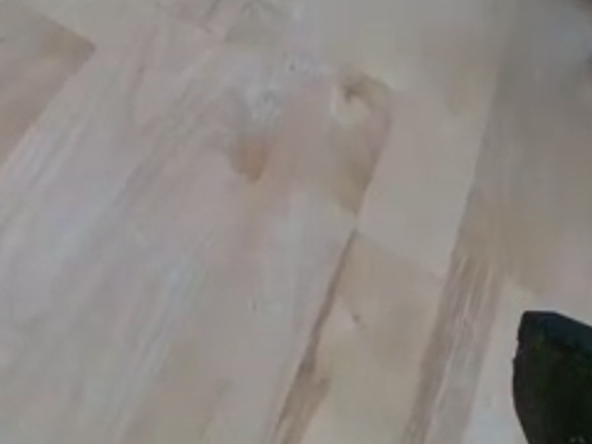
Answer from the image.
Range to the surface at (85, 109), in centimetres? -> Roughly 33.1 centimetres.
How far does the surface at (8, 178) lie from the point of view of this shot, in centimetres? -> Around 29.8 centimetres.
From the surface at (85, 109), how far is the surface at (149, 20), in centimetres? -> My estimate is 6.9 centimetres.
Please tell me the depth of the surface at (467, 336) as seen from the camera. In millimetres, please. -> I'd estimate 357 millimetres.
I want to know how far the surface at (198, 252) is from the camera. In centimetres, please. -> Depth: 31.9 centimetres.
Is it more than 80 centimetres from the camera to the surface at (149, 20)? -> No.
